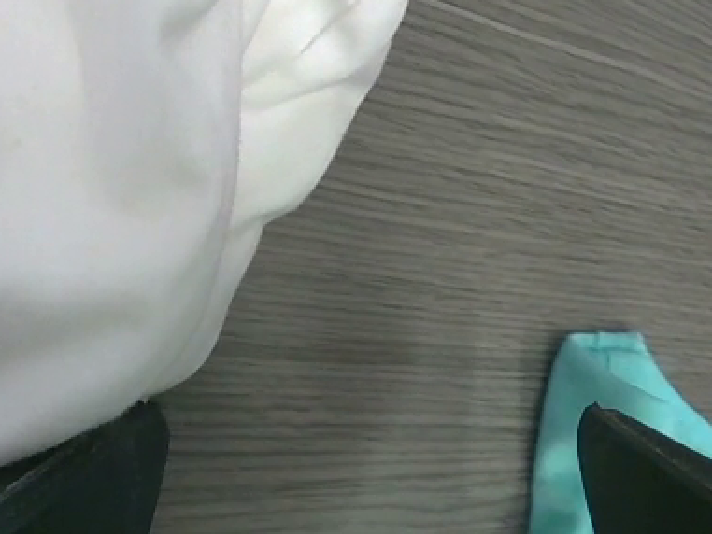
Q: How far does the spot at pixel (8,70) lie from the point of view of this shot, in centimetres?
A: Approx. 10.6 centimetres.
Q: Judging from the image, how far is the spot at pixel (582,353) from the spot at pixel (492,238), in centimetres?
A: Approx. 4.1 centimetres.
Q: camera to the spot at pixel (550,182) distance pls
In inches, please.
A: Approx. 8.1 inches.
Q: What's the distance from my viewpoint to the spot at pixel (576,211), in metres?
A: Approx. 0.210 metres.
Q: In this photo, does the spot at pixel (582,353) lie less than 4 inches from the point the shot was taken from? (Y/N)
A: N.
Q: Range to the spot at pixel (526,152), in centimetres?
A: Approx. 20.3 centimetres.
